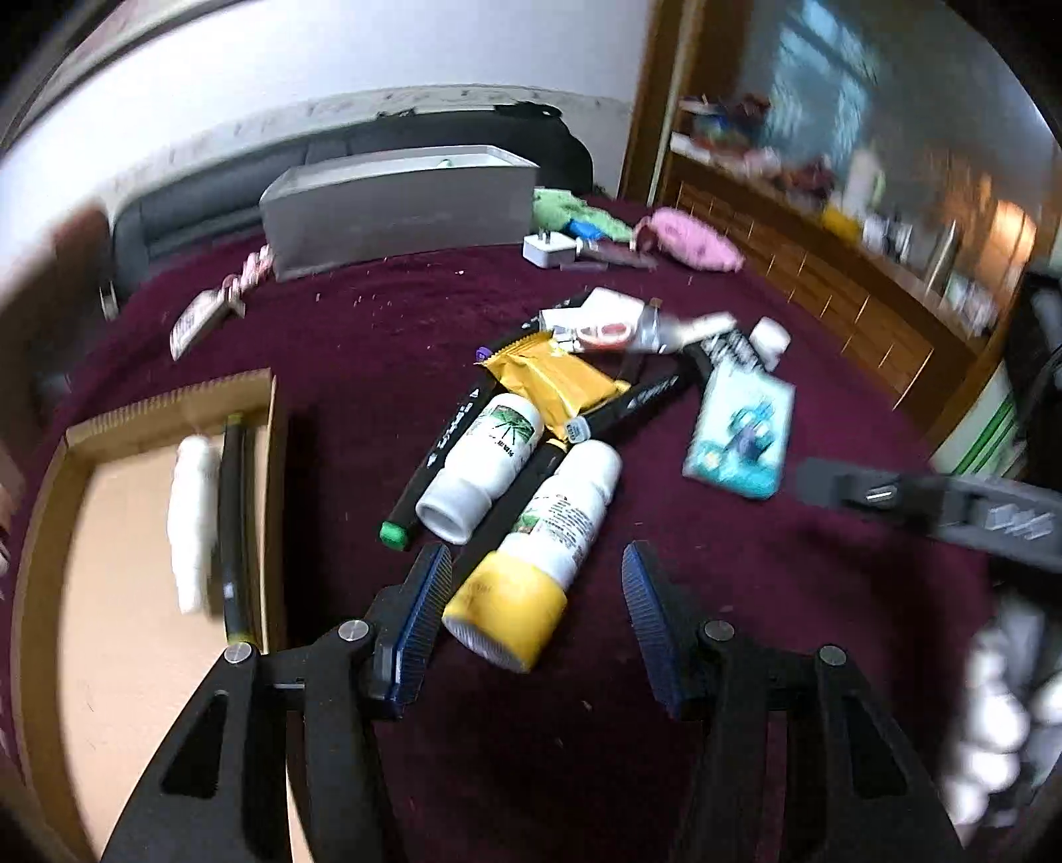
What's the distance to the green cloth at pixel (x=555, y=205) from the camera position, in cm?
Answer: 49.7
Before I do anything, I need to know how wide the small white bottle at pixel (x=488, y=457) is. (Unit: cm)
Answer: 3.3
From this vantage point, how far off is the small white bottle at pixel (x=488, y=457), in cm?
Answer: 19.6
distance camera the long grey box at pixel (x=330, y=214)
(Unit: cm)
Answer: 30.2
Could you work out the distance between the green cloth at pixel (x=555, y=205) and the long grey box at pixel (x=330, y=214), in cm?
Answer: 31.9
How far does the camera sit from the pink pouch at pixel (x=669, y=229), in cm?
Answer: 44.3
